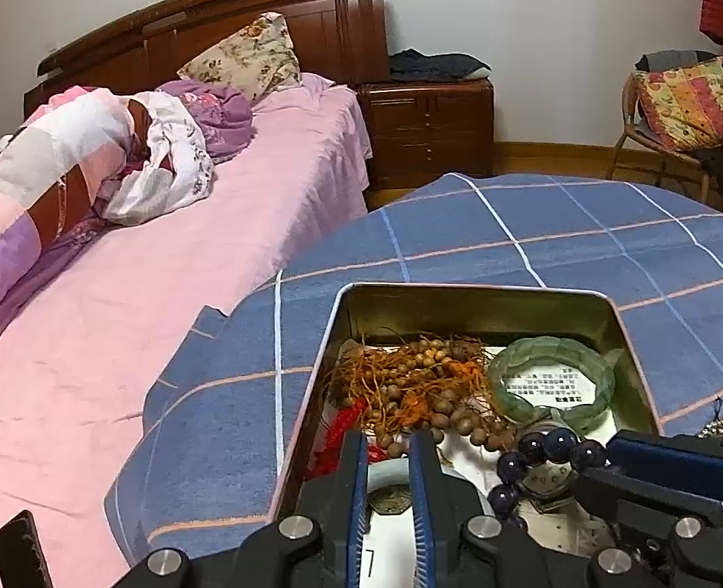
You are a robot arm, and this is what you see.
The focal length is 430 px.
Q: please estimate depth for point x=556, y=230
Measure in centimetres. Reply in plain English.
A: The depth of point x=556, y=230 is 33.1 centimeters.
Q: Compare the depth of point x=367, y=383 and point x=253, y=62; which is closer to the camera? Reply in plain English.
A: Comparing how far point x=367, y=383 and point x=253, y=62 are from the camera, the nearer is point x=367, y=383.
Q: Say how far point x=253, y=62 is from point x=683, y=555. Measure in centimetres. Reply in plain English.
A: Point x=683, y=555 lies at a distance from point x=253, y=62 of about 176.8 centimeters.
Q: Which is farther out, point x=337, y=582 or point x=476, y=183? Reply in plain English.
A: Comparing point x=337, y=582 with point x=476, y=183, the object at greater depth is point x=476, y=183.
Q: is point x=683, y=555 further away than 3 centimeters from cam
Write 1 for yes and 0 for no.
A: 1
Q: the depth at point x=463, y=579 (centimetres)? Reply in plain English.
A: The camera depth at point x=463, y=579 is 6.4 centimeters.
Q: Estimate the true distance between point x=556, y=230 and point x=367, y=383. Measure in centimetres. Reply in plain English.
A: A string stretched from point x=556, y=230 to point x=367, y=383 would measure 22.6 centimeters.
